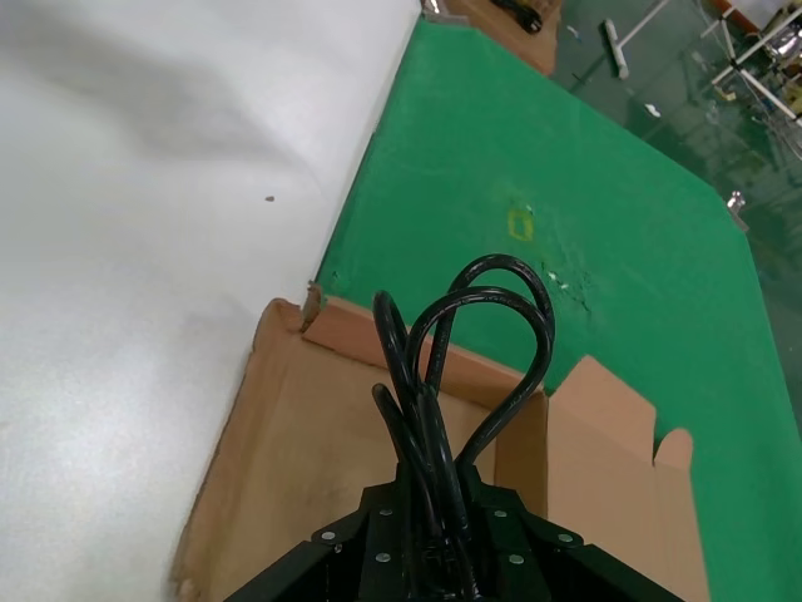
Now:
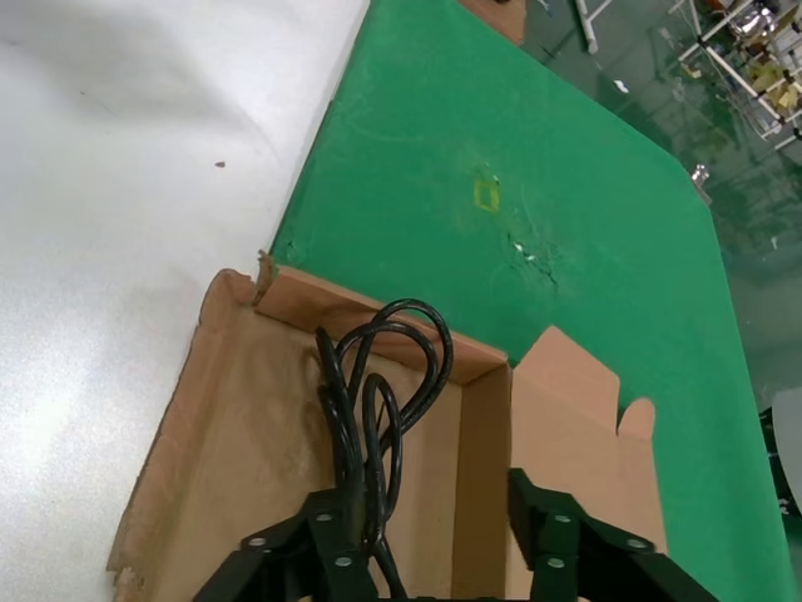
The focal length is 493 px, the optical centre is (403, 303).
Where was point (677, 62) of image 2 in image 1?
[710, 85]
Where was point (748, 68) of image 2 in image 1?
[785, 90]
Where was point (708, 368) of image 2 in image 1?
[748, 398]
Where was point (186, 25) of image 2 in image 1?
[239, 70]
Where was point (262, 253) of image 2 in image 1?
[311, 284]
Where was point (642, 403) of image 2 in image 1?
[678, 434]
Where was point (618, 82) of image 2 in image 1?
[649, 106]
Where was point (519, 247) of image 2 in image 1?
[553, 276]
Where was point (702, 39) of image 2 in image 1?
[736, 62]
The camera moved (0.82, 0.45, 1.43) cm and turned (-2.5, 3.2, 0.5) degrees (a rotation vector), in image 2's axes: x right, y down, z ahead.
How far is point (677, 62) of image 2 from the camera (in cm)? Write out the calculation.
Same point in image 1: (710, 85)
Lens distortion: small
Without the rotation = (710, 85) rotated by (2.5, -3.2, -0.5) degrees = (677, 64)
Shift in y = 64 - 62 = 2 px, too small to triangulate
Depth by eye ≈ 365.4 cm
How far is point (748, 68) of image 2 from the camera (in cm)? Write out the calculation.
Same point in image 1: (785, 90)
Lens distortion: small
Without the rotation = (785, 90) rotated by (2.5, -3.2, -0.5) degrees = (748, 70)
Shift in y = 70 - 68 = 2 px, too small to triangulate
Depth by eye ≈ 378.5 cm
